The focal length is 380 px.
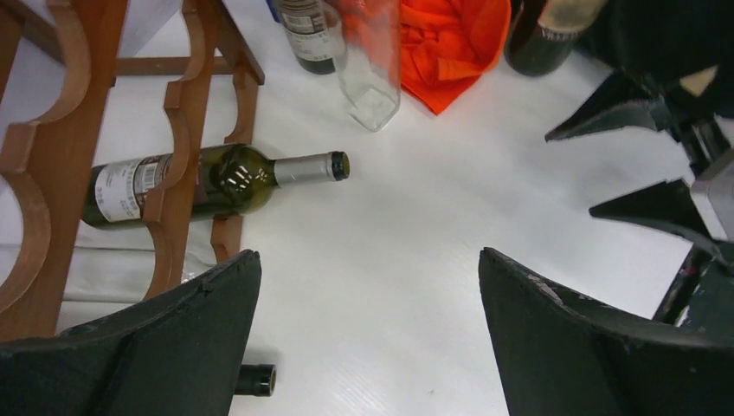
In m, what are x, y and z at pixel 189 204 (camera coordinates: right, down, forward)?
(-0.157, -0.004, 0.319)

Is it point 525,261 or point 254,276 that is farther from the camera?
point 525,261

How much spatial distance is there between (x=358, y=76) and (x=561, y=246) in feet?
0.92

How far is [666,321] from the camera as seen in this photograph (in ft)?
1.27

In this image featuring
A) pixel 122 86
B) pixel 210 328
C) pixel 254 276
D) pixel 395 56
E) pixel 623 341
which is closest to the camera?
pixel 623 341

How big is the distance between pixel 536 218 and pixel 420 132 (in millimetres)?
166

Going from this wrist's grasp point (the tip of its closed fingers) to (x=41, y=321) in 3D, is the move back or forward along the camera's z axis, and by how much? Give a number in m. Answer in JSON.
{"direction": "forward", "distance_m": 0.038}

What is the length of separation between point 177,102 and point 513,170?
1.148 ft

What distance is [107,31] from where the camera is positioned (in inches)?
8.80

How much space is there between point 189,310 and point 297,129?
394 mm

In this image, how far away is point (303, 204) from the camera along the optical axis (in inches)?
17.18

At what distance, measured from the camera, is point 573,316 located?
8.1cm

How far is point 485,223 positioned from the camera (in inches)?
16.49

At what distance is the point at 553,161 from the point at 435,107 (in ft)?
0.49

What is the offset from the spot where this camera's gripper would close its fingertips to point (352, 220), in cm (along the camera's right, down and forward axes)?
(-2.1, -0.5, 27.9)

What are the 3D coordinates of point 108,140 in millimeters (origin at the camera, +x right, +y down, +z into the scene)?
(-334, -86, 468)

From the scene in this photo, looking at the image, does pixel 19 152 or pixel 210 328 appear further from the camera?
pixel 19 152

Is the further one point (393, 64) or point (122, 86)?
point (122, 86)

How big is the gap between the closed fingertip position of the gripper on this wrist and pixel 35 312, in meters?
0.17

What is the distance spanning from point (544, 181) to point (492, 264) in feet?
1.11

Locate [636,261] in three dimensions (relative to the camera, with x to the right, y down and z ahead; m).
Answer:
(0.284, 0.056, 0.400)

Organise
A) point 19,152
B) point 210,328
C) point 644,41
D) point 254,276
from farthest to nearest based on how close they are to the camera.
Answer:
point 644,41
point 19,152
point 254,276
point 210,328

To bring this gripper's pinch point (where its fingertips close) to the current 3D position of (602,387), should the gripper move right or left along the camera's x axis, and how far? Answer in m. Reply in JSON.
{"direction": "right", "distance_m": 0.045}

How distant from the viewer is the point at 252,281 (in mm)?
138

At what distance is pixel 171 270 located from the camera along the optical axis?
0.30m

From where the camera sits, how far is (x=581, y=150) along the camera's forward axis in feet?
1.42

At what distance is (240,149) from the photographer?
1.191 feet
